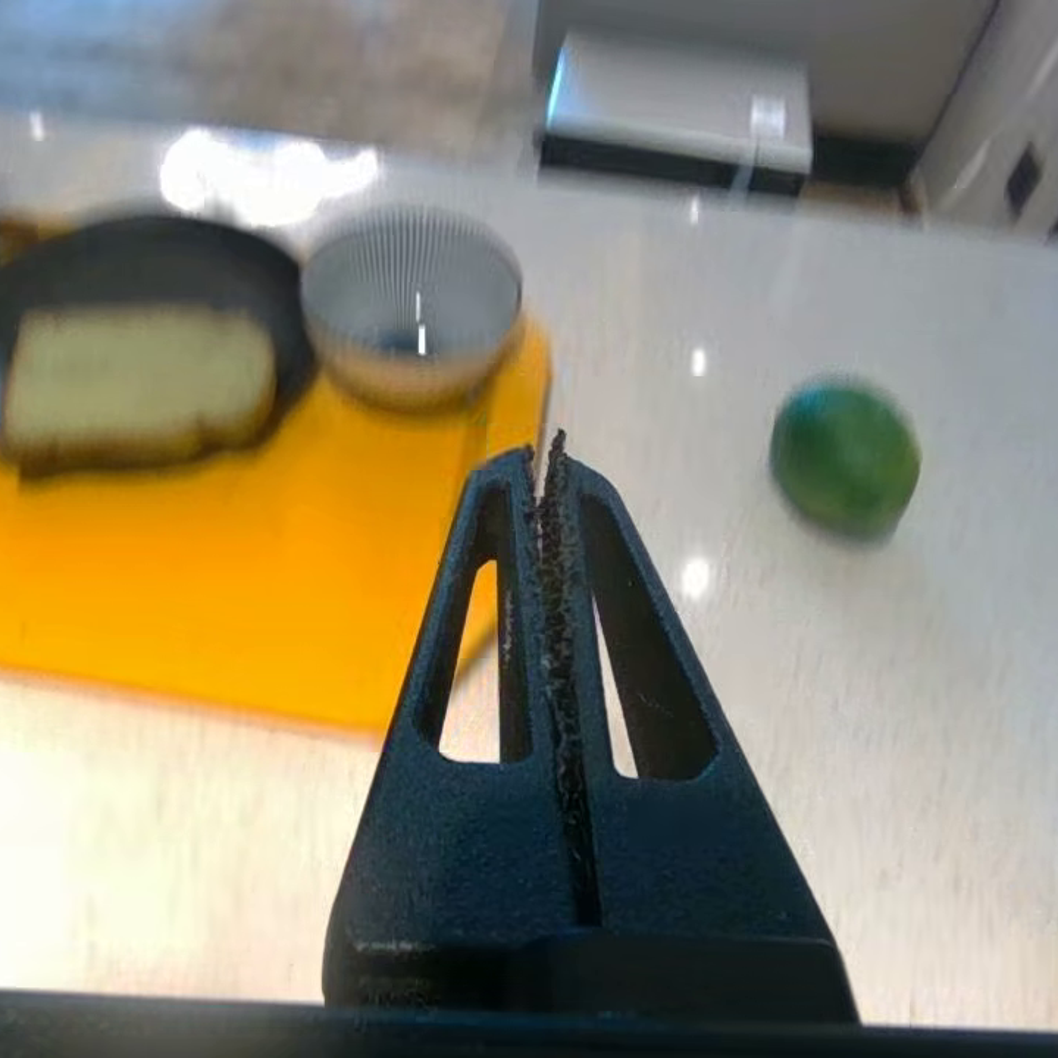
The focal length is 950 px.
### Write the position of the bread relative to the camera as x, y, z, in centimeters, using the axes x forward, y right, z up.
(47.8, -15.2, 7.6)

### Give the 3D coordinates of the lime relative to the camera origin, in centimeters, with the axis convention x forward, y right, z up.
(45.0, 19.2, 3.5)

